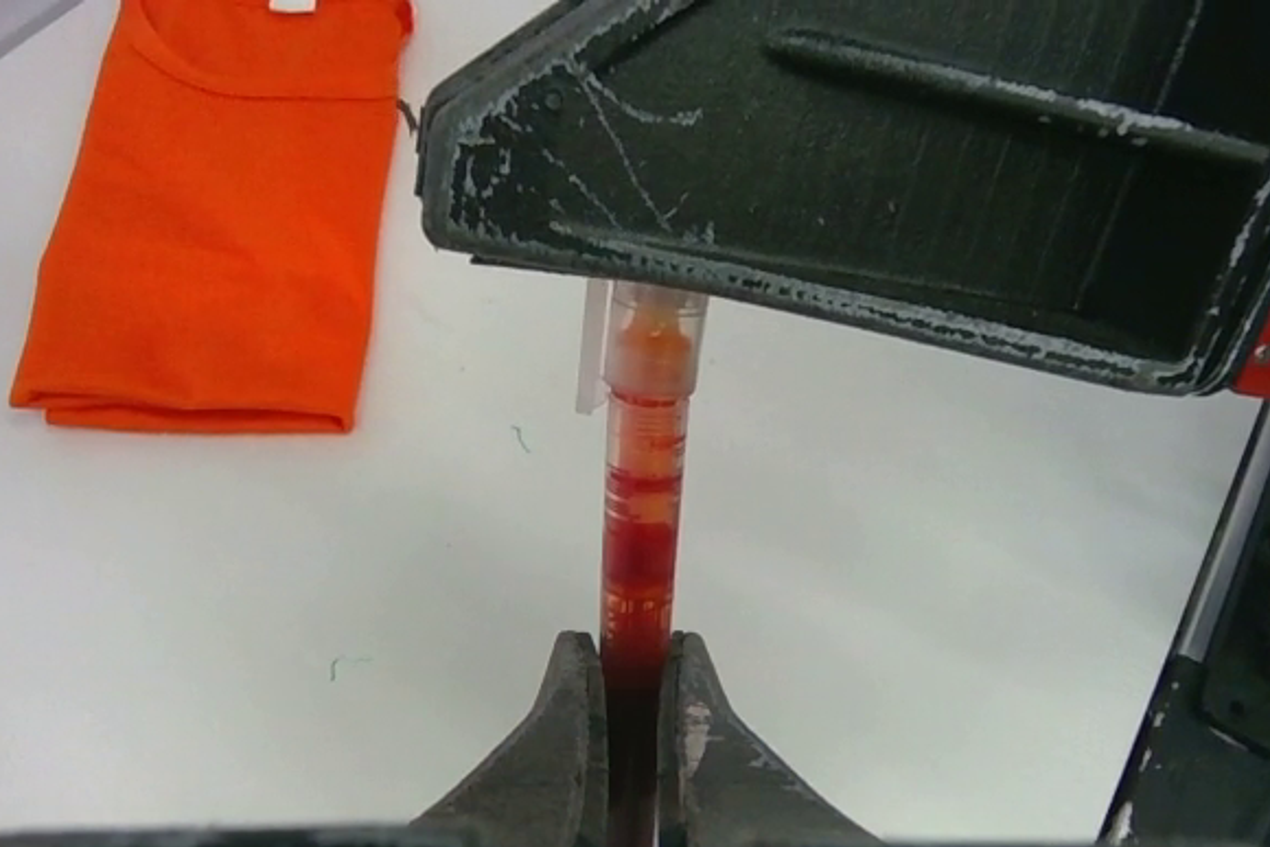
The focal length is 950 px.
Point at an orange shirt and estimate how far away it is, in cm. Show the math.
Position in the image: (202, 311)
Edge pixels: (68, 190), (378, 232)
Size in pixels = √((378 - 68)² + (232 - 190)²) = 313 px
Actual size ≈ 15.2 cm
Distance = focal length · actual size / size in pixels = 950 · 15.2 / 313 = 46.1 cm
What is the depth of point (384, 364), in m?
0.463
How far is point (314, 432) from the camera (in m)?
0.441
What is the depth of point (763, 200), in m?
0.098
